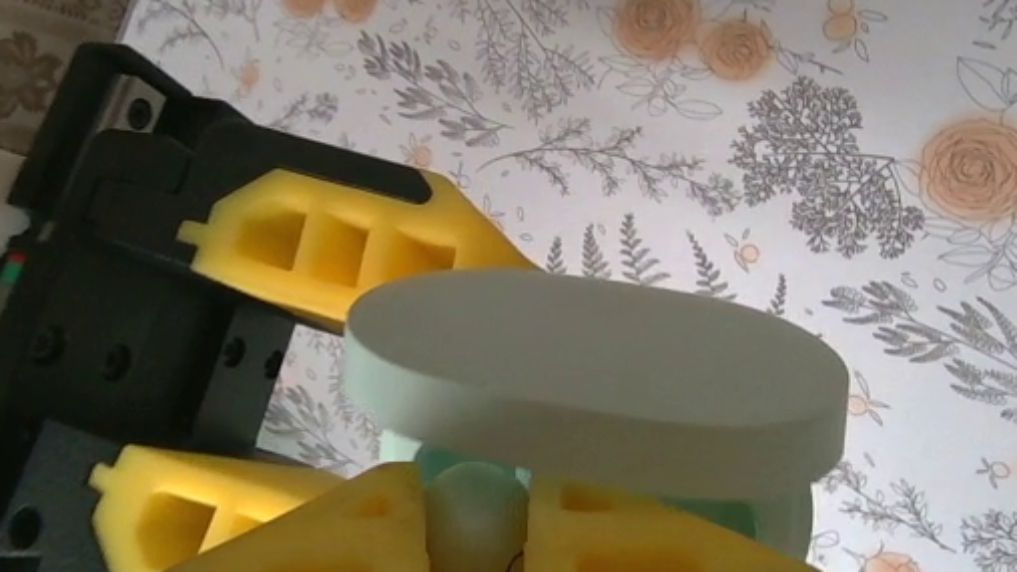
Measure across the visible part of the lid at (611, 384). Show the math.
Real span ≈ 5.4 cm
Edges: (346, 340), (843, 423)
Span in pixels = √((843 − 346)² + (423 − 340)²) = 504 px
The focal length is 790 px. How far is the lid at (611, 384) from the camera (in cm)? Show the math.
Distance = focal length × real span ÷ span in pixels = 790 × 5.4 ÷ 504 = 8.5 cm
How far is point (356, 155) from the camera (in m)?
0.13
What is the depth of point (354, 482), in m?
0.08
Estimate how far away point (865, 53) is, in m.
0.32
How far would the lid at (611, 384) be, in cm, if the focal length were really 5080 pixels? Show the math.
Distance = focal length × real span ÷ span in pixels = 5080 × 5.4 ÷ 504 = 54.4 cm
